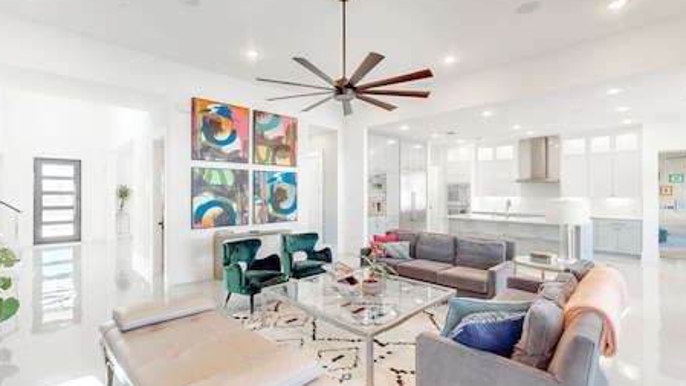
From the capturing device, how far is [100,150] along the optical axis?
886 cm

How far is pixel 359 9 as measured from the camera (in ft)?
11.7

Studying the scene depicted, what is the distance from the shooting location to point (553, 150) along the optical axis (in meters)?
8.30

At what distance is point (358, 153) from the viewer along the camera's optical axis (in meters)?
7.20

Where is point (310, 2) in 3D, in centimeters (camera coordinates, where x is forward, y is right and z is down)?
(339, -34, -191)

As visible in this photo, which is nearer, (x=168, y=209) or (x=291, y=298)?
(x=291, y=298)

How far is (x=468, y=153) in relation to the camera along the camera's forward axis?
956cm

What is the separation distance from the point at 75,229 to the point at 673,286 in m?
12.2

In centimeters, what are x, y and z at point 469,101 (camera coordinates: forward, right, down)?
(547, 196, -144)

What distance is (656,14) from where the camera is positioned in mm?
3760

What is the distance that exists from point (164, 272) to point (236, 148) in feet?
7.22

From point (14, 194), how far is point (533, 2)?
35.0ft

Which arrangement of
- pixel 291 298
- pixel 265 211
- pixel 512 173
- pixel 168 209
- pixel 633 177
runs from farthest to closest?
pixel 512 173 > pixel 633 177 > pixel 265 211 > pixel 168 209 > pixel 291 298

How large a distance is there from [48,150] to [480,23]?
9875mm

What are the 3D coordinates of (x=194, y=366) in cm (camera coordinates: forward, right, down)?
(183, -81, 95)

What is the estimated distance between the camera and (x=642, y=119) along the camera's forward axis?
671 centimetres

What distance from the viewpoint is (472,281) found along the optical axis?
3844 millimetres

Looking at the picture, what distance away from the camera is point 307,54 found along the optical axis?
15.0 feet

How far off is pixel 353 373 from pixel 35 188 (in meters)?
9.52

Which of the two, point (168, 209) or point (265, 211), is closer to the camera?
point (168, 209)

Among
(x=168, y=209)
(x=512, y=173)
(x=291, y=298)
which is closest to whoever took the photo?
(x=291, y=298)

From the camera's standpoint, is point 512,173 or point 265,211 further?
point 512,173

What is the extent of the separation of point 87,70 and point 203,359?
4.10 metres
